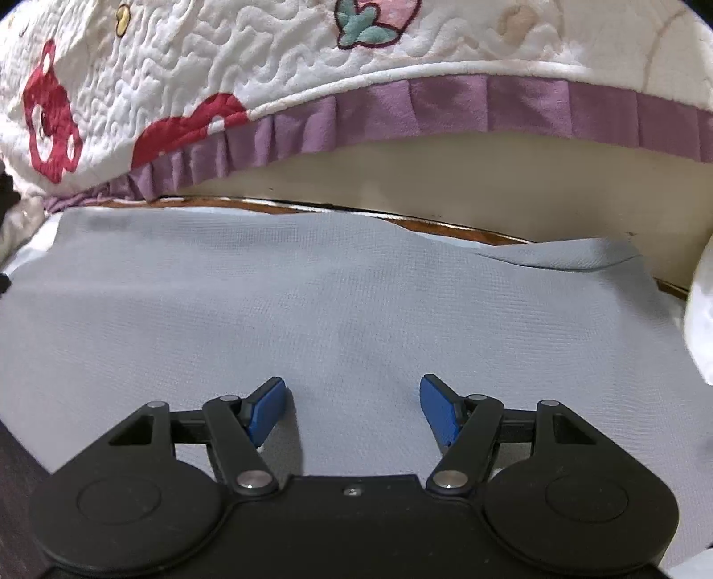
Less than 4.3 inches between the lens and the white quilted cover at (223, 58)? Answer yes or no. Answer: No.
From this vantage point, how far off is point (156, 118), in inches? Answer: 10.4 inches.
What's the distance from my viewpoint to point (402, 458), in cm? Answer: 13.6 centimetres.
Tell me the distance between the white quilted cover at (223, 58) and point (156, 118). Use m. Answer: 0.107 metres.
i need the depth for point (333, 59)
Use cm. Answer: 20.1 centimetres.
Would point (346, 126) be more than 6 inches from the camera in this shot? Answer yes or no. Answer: Yes.
